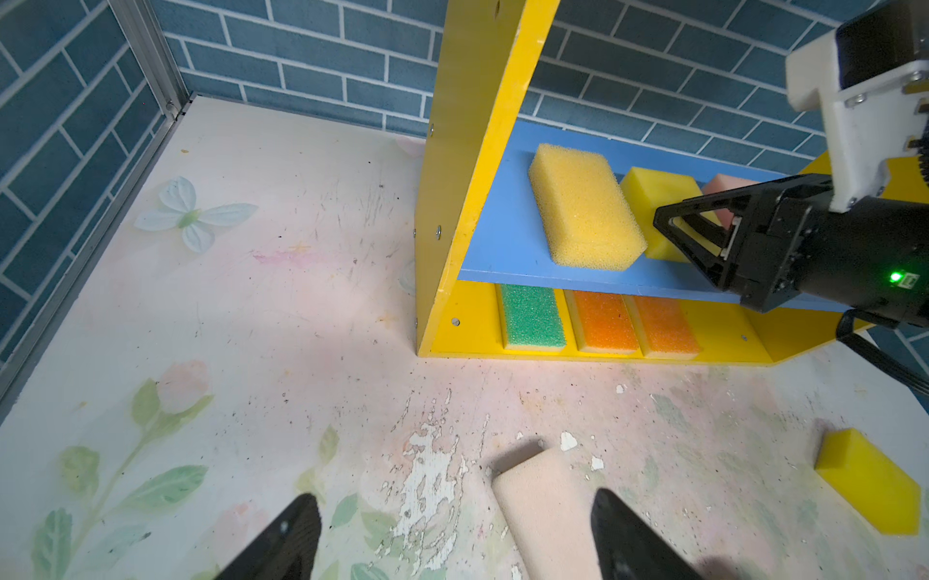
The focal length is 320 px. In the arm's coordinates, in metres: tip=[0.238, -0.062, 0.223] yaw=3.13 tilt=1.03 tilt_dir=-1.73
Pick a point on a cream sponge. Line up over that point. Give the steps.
Cream sponge: at (543, 501)
Where the gripper would land: (385, 524)
Offset right in the picture ≈ 0.148 m
Offset up in the picture ≈ 0.016 m
Picture right, in the arm's axes = (cos(yaw), sin(yaw)) = (cos(3.13), sin(3.13)) = (-1.000, 0.012)
Picture up, in the arm's axes = (-sin(yaw), cos(yaw)) = (-0.012, -1.000)
Move = offset right × picture right + offset up × picture up = 0.148 × (-1.000, 0.012) + 0.016 × (-0.012, -1.000) = (-0.148, -0.014) m
New position = tip + move = (0.238, -0.062) + (-0.148, -0.014) = (0.090, -0.076) m
Distance to move = √((-0.148)² + (-0.014)²) = 0.149 m
Lined up before the move (within 0.02 m)? 0.149 ≥ 0.02, so no
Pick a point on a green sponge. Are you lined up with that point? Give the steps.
Green sponge: at (532, 316)
Where the gripper would land: (385, 524)
Offset right in the picture ≈ 0.146 m
Offset up in the picture ≈ 0.189 m
Picture right, in the arm's axes = (cos(yaw), sin(yaw)) = (cos(3.13), sin(3.13)) = (-1.000, 0.012)
Picture up, in the arm's axes = (-sin(yaw), cos(yaw)) = (-0.012, -1.000)
Move = offset right × picture right + offset up × picture up = 0.146 × (-1.000, 0.012) + 0.189 × (-0.012, -1.000) = (-0.148, -0.187) m
New position = tip + move = (0.238, -0.062) + (-0.148, -0.187) = (0.090, -0.249) m
Distance to move = √((-0.148)² + (-0.187)²) = 0.238 m
Lined up (within 0.02 m)? 0.238 ≥ 0.02, so no
